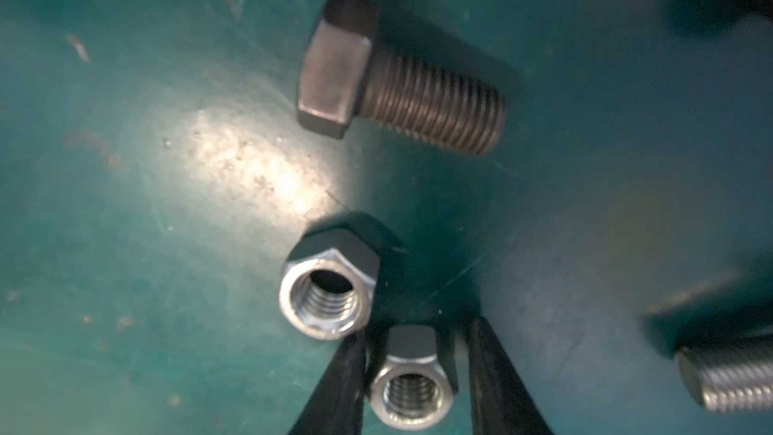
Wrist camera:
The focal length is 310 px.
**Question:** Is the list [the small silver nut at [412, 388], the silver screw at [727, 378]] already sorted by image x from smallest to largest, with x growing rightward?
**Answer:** Yes.

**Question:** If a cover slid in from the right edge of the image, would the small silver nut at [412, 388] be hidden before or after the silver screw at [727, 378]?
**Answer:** After.

